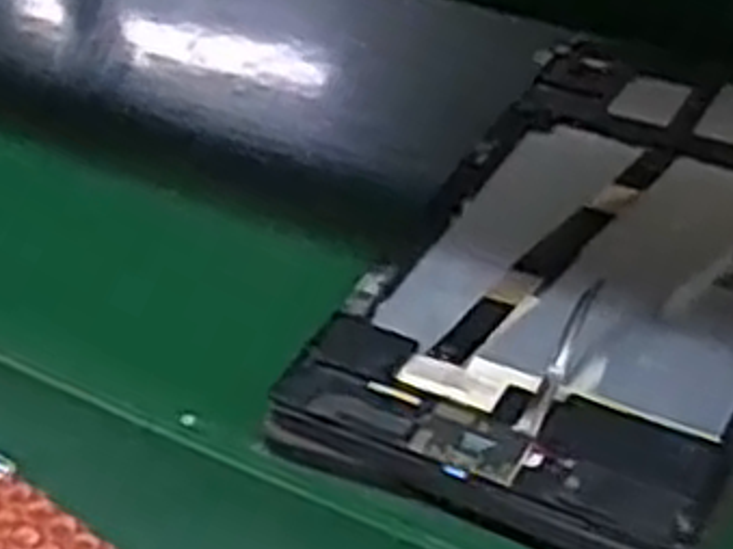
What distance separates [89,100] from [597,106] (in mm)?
437

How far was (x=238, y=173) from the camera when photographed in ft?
3.08

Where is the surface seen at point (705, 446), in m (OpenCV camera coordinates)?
(0.104, 0.053, 0.436)

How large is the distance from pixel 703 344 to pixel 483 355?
3.01 inches

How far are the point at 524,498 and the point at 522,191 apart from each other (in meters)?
0.15

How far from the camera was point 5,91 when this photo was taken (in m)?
0.86

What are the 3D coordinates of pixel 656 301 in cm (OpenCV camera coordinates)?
(10.6, 1.0, 51.9)

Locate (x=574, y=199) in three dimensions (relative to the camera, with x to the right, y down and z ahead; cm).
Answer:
(7.9, -2.8, 54.1)

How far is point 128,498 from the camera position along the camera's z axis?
475 millimetres

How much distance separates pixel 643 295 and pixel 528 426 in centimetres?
8.9

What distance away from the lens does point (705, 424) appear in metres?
0.45

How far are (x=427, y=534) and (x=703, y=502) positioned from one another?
89mm

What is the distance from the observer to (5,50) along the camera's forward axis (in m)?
0.89

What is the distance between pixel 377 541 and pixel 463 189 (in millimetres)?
160

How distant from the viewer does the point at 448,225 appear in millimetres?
543

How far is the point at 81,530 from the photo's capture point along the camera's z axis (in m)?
0.47

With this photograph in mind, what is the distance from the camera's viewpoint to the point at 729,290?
1.672ft

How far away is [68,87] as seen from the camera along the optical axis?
91.4cm
